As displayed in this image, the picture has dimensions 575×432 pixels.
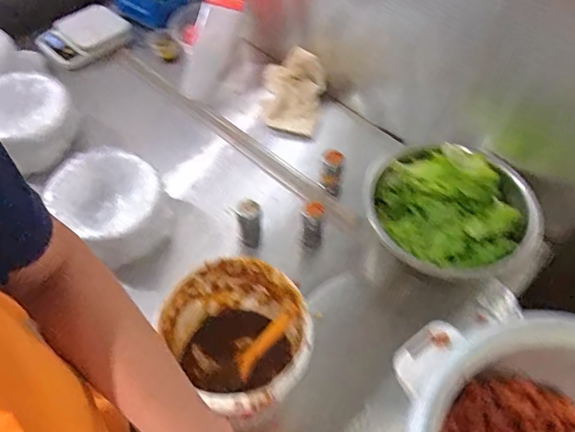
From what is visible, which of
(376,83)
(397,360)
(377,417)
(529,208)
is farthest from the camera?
(376,83)

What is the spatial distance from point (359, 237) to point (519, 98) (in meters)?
0.379

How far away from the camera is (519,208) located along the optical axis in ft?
2.623

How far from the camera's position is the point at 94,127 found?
102.6cm

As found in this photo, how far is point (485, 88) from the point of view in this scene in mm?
875

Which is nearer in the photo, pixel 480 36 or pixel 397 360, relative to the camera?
pixel 397 360

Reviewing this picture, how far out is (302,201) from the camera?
0.893 metres

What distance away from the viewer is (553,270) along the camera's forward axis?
896mm

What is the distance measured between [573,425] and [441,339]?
190 mm

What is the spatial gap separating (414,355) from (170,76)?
2.665 ft

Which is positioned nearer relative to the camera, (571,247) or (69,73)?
(571,247)

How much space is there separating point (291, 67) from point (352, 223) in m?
0.407

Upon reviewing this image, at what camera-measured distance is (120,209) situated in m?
0.816

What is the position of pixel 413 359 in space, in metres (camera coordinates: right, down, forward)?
(0.136, 0.155, 0.530)

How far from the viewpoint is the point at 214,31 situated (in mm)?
1059

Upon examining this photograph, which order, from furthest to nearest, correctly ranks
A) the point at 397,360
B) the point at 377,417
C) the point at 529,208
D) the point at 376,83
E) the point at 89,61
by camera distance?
1. the point at 89,61
2. the point at 376,83
3. the point at 529,208
4. the point at 377,417
5. the point at 397,360

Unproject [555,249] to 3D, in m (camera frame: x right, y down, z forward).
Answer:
(0.481, 0.061, 0.881)

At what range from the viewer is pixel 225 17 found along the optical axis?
3.453ft

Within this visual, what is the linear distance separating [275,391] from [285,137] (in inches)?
21.87

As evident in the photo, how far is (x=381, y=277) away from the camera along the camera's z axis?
80.4cm

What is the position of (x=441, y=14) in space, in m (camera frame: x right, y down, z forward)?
(0.265, -0.347, 0.846)

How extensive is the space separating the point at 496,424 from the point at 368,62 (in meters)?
0.708
